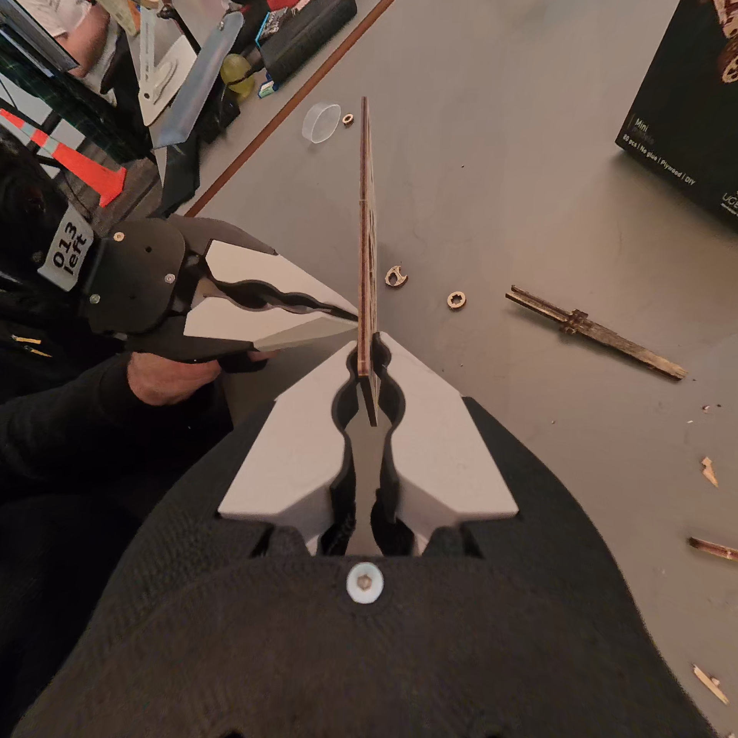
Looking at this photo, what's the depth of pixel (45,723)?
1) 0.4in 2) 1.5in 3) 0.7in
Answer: 2)
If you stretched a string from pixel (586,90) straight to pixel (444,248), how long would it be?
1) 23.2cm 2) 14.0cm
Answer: 2)
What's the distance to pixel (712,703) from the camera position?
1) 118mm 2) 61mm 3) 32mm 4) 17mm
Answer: 1)
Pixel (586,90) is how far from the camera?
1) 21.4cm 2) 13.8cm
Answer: 1)
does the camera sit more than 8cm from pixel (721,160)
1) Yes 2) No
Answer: 1)
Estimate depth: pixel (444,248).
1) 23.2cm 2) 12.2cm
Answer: 1)
